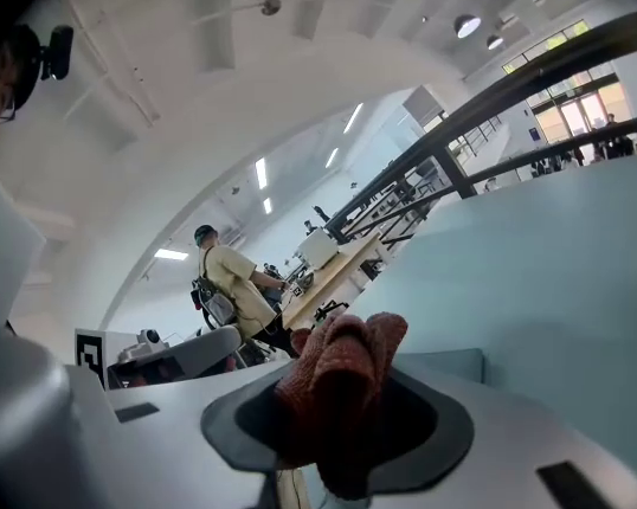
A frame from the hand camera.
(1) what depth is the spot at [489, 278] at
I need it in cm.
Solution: 21.6 cm
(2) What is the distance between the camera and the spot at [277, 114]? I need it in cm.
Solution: 190.1 cm
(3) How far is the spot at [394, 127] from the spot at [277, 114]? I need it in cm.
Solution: 422.0 cm
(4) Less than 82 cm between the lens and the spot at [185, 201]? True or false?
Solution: false
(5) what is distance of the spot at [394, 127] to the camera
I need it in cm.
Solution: 441.7 cm
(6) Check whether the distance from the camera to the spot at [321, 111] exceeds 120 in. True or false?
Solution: false
